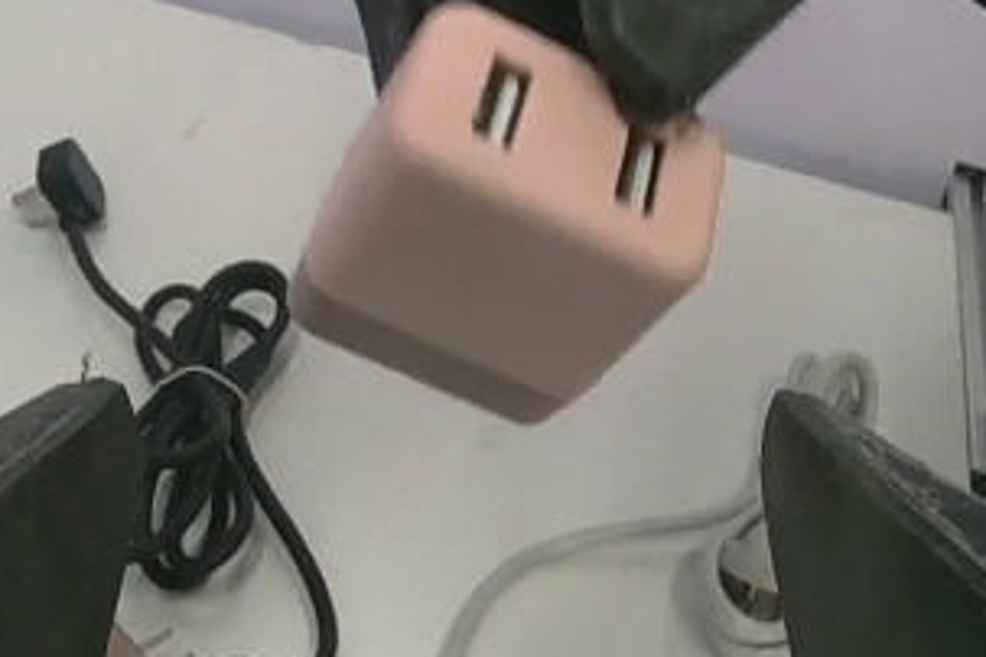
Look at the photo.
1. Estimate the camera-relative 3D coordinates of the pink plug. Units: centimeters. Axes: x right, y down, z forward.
(0.3, -0.3, 14.4)
